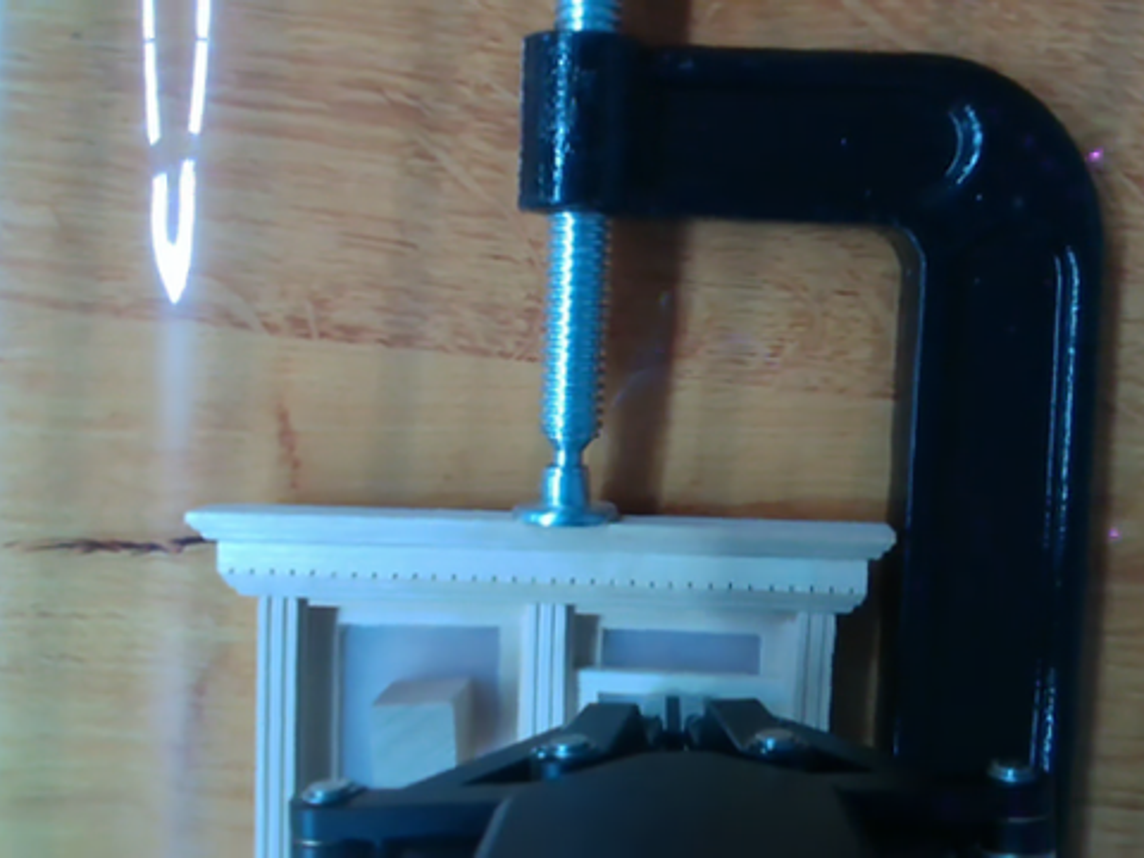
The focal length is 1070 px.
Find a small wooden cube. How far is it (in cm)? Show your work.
Pixel: (423, 711)
Edges: (370, 732), (470, 732)
Size in the image = 470 - 370 = 100 px
Actual size ≈ 2.3 cm
Distance from the camera = focal length * actual size / size in the image = 1070 * 2.3 / 100 = 24.6 cm
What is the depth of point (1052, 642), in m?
0.260
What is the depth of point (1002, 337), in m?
0.251
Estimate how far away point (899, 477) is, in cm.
26.0
